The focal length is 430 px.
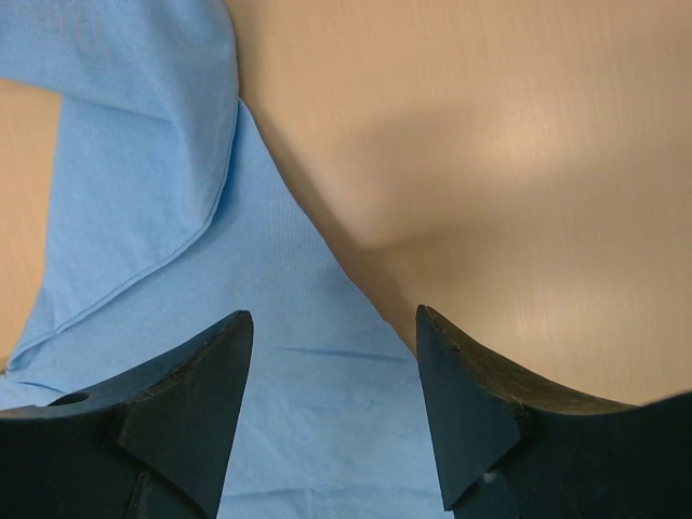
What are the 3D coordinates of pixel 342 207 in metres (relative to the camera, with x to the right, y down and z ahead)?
(-0.003, -0.024, 0.189)

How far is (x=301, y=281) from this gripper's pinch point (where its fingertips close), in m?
0.05

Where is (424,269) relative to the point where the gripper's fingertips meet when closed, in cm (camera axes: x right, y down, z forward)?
(3.9, -1.6, 3.9)

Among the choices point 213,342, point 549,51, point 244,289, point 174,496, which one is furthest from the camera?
point 244,289

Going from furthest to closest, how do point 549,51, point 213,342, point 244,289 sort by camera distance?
point 244,289 > point 549,51 > point 213,342

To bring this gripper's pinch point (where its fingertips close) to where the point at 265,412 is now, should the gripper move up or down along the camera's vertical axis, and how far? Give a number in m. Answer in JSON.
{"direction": "down", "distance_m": 0.056}

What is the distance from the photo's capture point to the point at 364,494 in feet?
0.69

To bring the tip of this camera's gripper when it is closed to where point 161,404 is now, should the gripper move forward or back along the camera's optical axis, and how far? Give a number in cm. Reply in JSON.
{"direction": "back", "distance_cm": 7.1}

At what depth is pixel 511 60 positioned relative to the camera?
0.17 m

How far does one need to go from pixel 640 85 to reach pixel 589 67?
0.02 meters

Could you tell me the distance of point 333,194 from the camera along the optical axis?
0.619 feet

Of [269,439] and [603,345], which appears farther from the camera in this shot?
[269,439]

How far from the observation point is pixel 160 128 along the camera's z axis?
0.609 feet

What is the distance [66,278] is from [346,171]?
0.517 feet

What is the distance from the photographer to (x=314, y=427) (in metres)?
0.21

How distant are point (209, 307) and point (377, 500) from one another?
4.94 inches

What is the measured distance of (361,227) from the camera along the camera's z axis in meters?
0.19

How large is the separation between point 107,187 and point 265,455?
0.505 feet

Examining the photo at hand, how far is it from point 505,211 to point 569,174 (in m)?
0.03

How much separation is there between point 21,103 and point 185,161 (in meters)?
0.11

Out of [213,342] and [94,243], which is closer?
[213,342]

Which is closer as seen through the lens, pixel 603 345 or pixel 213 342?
pixel 213 342

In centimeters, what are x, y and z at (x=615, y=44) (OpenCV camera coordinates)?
(10.1, -8.2, 16.0)

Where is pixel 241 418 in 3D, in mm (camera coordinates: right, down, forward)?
(-55, 81, 220)

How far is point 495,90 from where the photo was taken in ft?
0.56

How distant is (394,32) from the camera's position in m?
0.17

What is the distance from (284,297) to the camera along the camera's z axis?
0.20m
